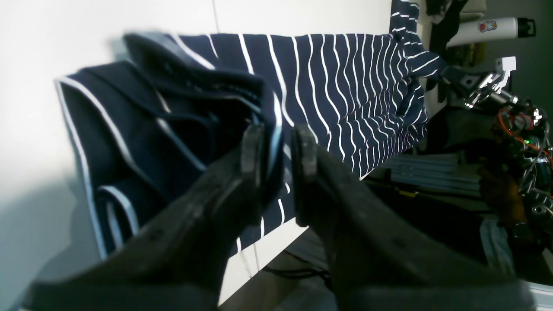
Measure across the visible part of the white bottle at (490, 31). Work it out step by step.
True size ~ 6.3 cm
Opposite edges: (489, 19), (491, 40)
Size in pixels = sqrt((491 - 489)**2 + (40 - 19)**2) = 21 px
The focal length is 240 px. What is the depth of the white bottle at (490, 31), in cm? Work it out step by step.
Depth = focal length * true size / size in pixels = 240 * 6.3 / 21 = 72.0 cm
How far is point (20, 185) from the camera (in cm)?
9.6
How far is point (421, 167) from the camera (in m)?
0.908
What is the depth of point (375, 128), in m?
0.362
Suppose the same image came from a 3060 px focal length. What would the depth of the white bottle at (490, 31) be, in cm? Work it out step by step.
Depth = focal length * true size / size in pixels = 3060 * 6.3 / 21 = 918.0 cm
